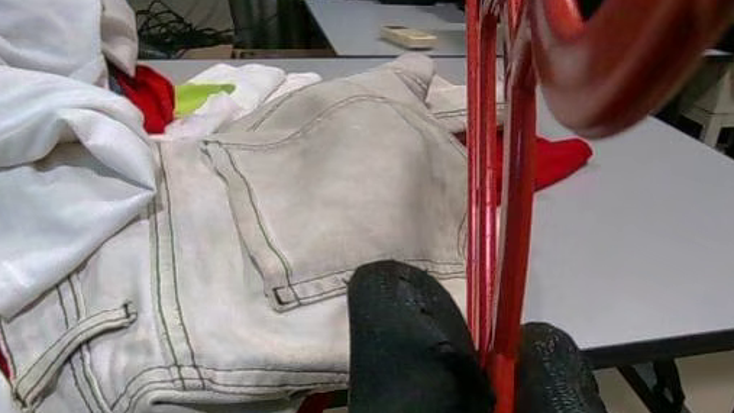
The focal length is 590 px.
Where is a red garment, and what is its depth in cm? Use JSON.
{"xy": [151, 92], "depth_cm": 44.9}
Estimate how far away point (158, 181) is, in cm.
26.9
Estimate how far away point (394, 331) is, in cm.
7.5
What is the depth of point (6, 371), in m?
0.229
